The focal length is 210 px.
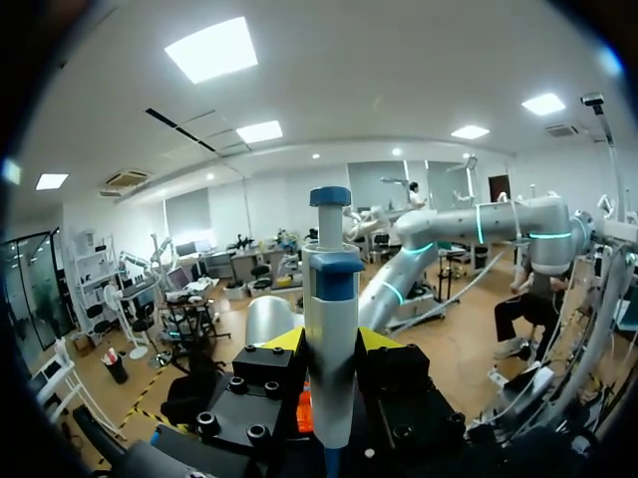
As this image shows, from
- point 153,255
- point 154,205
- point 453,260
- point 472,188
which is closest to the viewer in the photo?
point 153,255

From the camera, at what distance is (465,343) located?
1.571 metres

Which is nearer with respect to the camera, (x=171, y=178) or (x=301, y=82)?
(x=301, y=82)

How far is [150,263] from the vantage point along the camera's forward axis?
6.368 ft

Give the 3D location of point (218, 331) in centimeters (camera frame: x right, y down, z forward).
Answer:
(-148.6, 110.4, 242.4)

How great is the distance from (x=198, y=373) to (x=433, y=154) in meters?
5.774

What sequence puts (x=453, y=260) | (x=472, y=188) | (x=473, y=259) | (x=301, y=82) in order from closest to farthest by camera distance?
(x=301, y=82) → (x=473, y=259) → (x=453, y=260) → (x=472, y=188)

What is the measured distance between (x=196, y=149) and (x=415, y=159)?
5.047 m

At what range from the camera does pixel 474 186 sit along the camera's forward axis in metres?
5.220

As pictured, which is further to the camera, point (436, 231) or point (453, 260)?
point (453, 260)

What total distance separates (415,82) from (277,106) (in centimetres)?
155.7

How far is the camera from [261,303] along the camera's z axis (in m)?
0.388

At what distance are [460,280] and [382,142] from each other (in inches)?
111.74

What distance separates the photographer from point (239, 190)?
4.877 m

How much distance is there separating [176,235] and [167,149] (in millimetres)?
3532

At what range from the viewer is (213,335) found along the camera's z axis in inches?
87.13

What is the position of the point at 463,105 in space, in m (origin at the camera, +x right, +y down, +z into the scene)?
(1.802, -1.948, 1.923)

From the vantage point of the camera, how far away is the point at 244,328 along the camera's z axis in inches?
98.16

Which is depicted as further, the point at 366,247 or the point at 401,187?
the point at 401,187

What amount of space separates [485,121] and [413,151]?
2.064m

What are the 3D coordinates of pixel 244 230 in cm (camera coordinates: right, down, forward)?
(-212.3, -47.2, 502.1)

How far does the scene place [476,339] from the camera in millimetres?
1566

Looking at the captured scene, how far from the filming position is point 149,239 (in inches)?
161.64
